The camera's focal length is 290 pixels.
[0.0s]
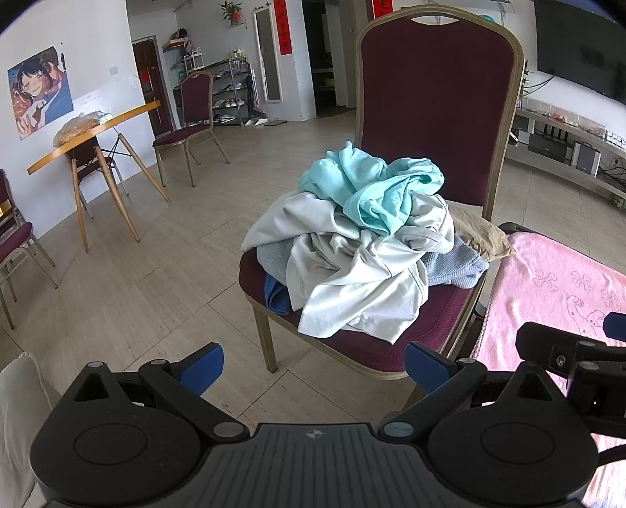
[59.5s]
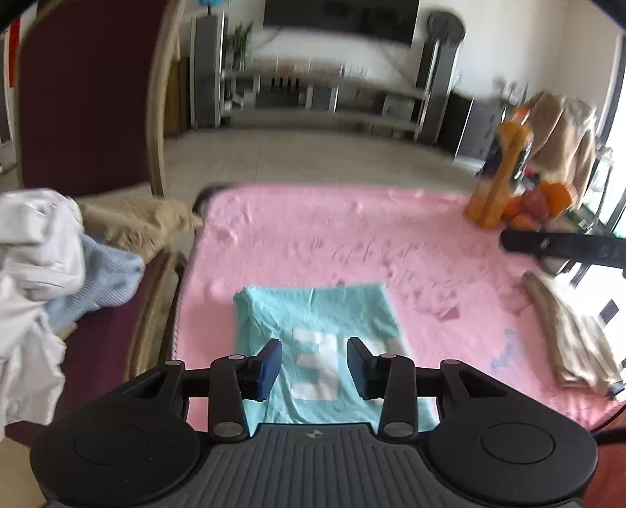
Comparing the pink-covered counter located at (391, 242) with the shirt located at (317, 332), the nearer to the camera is the shirt.
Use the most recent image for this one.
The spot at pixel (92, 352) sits 22.0 cm from the camera.
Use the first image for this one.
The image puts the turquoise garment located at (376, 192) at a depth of 35.2 cm.
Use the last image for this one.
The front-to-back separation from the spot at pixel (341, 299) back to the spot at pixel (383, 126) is 183.2 cm.
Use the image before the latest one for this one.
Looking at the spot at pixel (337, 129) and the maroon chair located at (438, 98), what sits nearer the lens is the maroon chair located at (438, 98).
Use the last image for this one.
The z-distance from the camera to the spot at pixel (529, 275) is 44.5 cm.
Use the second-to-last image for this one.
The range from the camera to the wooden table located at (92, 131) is 96.2 cm.
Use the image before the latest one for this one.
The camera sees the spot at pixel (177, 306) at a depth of 105.1 cm.
